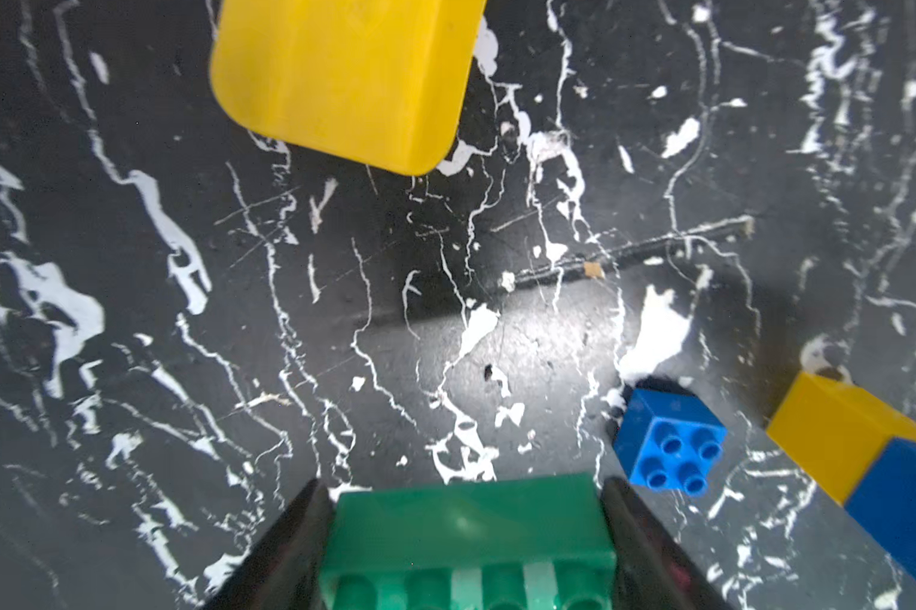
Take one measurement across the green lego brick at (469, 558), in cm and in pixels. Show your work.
Physical span ~ 5.9 cm
Edge pixels: (324, 558), (615, 558)
Span in the image = 615 - 324 = 291 px
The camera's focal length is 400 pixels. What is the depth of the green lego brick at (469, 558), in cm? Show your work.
Depth = focal length * physical span / span in the image = 400 * 5.9 / 291 = 8.1 cm
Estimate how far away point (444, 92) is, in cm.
11.5
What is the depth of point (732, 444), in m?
0.184
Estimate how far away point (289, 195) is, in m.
0.143
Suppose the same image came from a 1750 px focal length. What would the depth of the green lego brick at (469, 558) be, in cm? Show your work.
Depth = focal length * physical span / span in the image = 1750 * 5.9 / 291 = 35.5 cm
